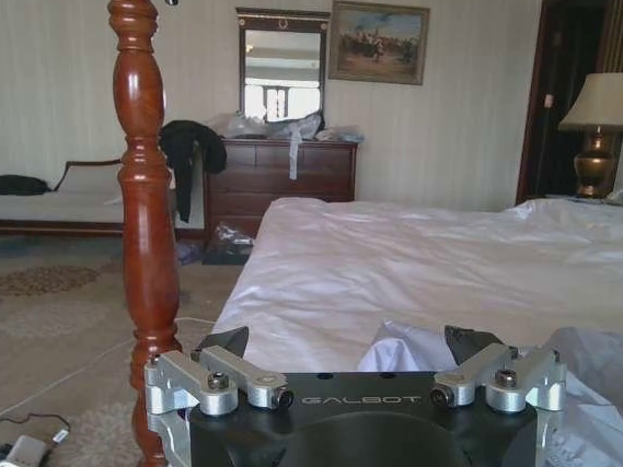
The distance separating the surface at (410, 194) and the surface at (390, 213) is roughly 233.3 centimeters.
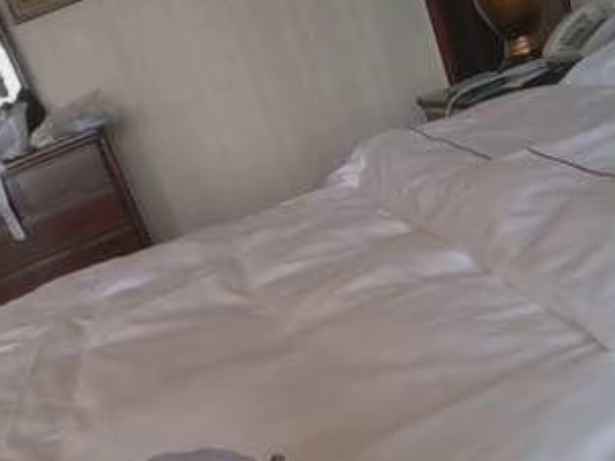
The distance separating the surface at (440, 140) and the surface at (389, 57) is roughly 244.3 centimeters.
